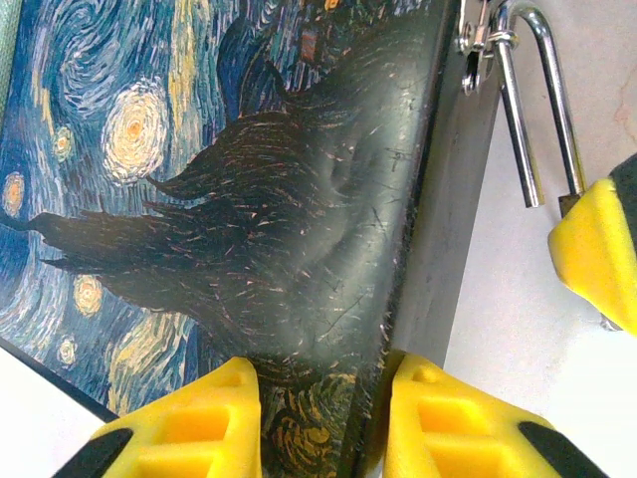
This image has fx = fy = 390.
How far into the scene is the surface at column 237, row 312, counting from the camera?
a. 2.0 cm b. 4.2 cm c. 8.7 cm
c
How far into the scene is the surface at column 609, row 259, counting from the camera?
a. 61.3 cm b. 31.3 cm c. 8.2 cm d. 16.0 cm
c
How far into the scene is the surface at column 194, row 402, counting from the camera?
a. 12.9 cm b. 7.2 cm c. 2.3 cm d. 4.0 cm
b
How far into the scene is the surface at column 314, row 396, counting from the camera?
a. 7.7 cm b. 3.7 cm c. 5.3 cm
a
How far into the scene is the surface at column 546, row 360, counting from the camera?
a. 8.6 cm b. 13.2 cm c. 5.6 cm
b
